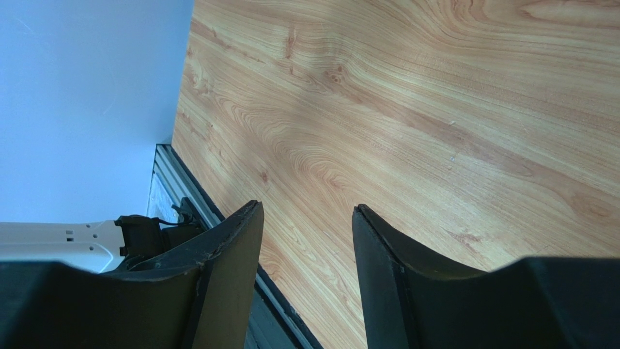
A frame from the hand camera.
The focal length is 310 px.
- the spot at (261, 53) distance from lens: 419 millimeters
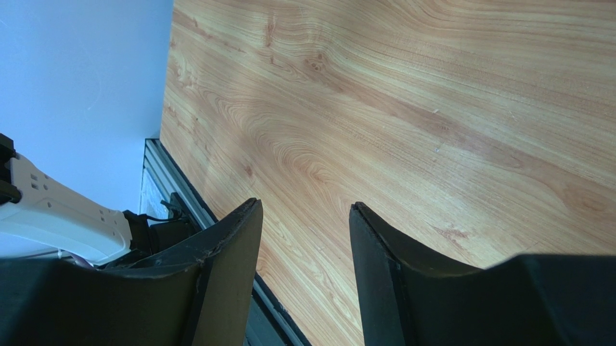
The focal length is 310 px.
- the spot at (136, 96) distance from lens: 659 millimeters
